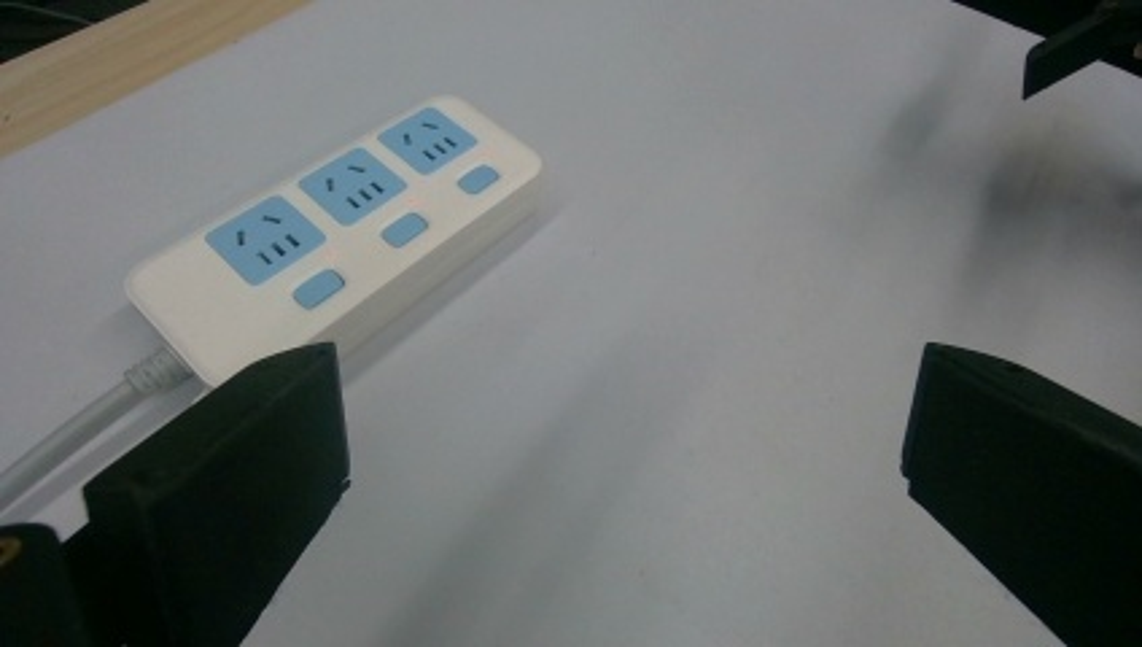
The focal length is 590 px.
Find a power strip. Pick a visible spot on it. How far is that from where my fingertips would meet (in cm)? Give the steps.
Where the fingertips would meet: at (620, 362), depth ≈ 11.4 cm
Power strip: at (321, 257), depth ≈ 23.0 cm
Forward = object depth - fingertip depth = 23.0 - 11.4 = 11.6 cm
Right of the fingertips ≈ -10.8 cm
Down from the fingertips ≈ -3.4 cm
Total distance = sqrt(forward^2 + right^2 + down^2) = sqrt(11.6^2 + (-10.8)^2 + (-3.4)^2) = 16.2 cm
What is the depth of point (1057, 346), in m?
0.292
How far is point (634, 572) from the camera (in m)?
0.212
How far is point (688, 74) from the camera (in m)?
0.369
